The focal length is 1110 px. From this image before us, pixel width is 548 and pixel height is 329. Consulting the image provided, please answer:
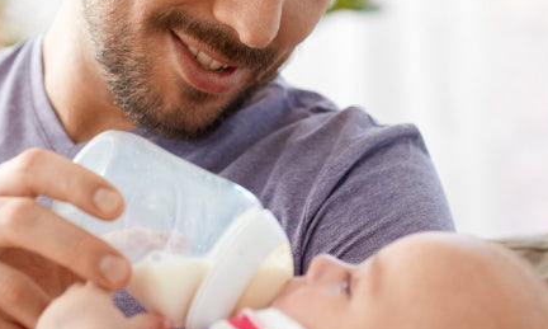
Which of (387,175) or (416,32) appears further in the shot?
(416,32)

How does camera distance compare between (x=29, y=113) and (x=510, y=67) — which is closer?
(x=29, y=113)

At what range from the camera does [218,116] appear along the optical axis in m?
1.31

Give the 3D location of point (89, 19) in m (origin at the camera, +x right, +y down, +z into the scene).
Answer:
(-0.23, -0.18, 1.40)

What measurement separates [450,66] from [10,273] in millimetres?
2583

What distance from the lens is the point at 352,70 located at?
333cm

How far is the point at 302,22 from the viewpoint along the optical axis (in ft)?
4.39

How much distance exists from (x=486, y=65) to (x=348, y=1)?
1.08m

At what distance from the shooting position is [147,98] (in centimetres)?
132

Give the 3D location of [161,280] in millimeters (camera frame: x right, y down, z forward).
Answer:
(-85, 87, 838)

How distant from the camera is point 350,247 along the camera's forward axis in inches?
45.7

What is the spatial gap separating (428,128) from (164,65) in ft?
6.70

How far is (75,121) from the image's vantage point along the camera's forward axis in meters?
1.38

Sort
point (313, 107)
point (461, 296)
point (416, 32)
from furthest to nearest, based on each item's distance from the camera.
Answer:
point (416, 32)
point (313, 107)
point (461, 296)

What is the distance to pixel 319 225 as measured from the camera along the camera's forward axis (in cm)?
120

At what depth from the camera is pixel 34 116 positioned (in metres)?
1.35

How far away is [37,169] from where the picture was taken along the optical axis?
0.83 m

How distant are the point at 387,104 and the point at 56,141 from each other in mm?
2119

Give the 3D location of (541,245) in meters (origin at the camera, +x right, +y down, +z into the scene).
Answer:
(0.31, 0.09, 1.33)

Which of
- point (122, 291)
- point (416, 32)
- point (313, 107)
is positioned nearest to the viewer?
point (122, 291)

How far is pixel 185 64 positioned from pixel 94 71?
0.15m

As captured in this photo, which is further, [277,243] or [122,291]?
[122,291]

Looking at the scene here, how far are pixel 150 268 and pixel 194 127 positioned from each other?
48 cm
